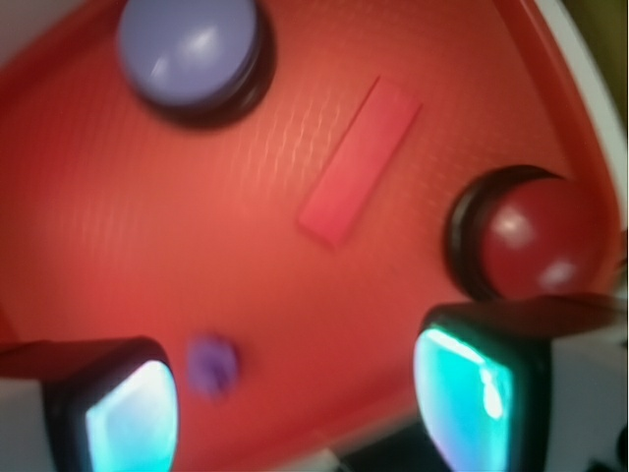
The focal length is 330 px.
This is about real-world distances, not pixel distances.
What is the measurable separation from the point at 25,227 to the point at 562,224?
1.066 ft

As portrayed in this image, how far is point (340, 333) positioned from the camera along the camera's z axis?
0.671 ft

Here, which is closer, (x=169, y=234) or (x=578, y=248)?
(x=578, y=248)

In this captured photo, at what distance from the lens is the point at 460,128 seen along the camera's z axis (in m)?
0.191

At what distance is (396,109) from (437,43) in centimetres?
5.0

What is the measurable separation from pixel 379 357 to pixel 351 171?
11.8 centimetres

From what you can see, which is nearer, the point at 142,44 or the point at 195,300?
the point at 142,44

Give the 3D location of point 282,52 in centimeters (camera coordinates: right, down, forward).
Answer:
(-1.0, -11.3, 19.0)

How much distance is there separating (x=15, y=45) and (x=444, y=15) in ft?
0.887

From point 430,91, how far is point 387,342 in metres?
0.156

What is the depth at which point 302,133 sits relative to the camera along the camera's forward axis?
194 millimetres

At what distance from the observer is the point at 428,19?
0.186 meters

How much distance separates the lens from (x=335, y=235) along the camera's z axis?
0.195m

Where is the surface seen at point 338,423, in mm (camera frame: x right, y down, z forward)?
(26, 118, 205)

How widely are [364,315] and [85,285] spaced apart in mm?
183

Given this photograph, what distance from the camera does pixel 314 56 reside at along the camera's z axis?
0.190 metres

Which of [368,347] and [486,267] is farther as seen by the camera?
[368,347]

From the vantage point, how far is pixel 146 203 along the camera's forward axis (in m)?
0.202

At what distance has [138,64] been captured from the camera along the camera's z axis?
0.166m

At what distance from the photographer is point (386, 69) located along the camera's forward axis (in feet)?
0.621

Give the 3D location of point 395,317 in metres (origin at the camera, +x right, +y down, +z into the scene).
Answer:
(0.061, 0.048, 0.202)
